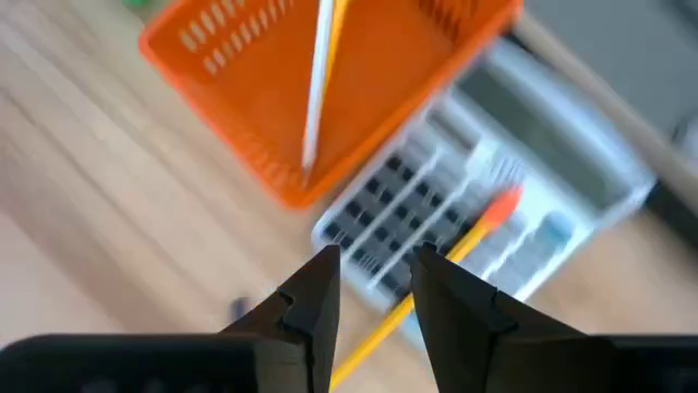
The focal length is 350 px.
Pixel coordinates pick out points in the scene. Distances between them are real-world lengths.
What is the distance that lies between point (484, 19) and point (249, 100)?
14.0 centimetres

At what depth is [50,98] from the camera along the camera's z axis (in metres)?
0.220

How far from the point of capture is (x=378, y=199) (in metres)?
0.198

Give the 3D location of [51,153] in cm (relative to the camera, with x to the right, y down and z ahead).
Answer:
(-18.4, -2.8, 21.9)

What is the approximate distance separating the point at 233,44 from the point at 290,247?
0.122 m

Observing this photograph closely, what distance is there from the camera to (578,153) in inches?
7.01

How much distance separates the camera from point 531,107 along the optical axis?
0.178 meters

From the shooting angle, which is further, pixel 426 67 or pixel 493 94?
pixel 426 67

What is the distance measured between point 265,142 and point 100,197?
10.9 centimetres

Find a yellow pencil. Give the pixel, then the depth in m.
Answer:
(469, 246), 0.194 m

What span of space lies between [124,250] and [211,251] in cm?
5.4

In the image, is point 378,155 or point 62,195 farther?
point 62,195

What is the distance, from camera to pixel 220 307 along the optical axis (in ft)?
0.705

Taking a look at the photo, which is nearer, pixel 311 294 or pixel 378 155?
pixel 311 294

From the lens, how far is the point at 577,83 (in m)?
0.217

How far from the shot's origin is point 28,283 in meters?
0.216

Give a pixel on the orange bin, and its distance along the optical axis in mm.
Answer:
[360,75], 217 mm

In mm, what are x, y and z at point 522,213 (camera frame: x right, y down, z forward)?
(95, 8, 190)

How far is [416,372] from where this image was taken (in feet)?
0.698
